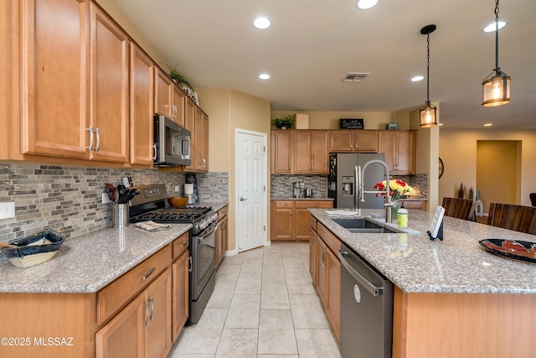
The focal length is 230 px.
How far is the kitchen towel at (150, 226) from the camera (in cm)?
181.5
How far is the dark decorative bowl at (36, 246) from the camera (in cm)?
105.1
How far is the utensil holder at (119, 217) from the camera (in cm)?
184.5
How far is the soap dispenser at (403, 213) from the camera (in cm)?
174.4
